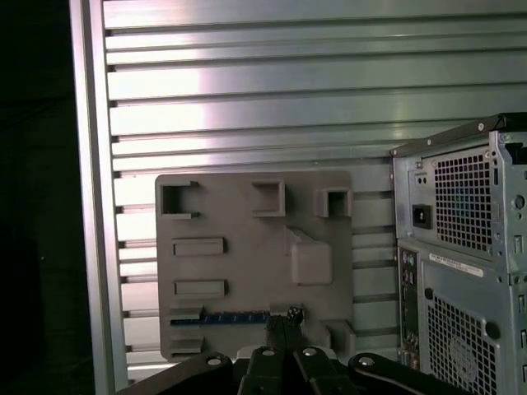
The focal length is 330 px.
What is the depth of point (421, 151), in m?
0.31
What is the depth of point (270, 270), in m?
0.36
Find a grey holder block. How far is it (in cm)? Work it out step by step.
Position in the image: (332, 201)
Opposite edges: (314, 202), (351, 202)
Apparent span = 351 - 314 = 37 px
Physical span ≈ 3.9 cm
Depth = focal length * physical span / apparent span = 330 * 3.9 / 37 = 34.8 cm
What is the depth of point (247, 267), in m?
0.36
